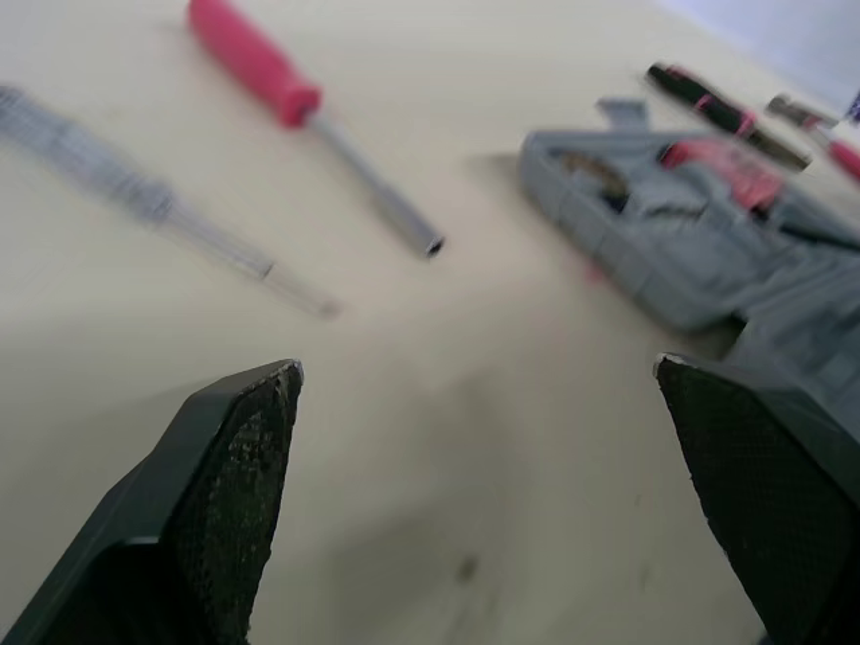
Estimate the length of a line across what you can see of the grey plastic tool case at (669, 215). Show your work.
Real size: about 12.2 cm
Opposite edges: (539, 131), (785, 290)
Size in pixels = sqrt((785 - 539)^2 + (290 - 131)^2) = 293 px
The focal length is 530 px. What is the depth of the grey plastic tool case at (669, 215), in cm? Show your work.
Distance = focal length * real size / size in pixels = 530 * 12.2 / 293 = 22.1 cm
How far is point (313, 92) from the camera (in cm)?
20.6
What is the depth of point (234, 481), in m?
0.069
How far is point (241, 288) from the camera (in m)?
0.142
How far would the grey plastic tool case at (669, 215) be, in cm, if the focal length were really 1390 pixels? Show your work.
Distance = focal length * real size / size in pixels = 1390 * 12.2 / 293 = 57.9 cm
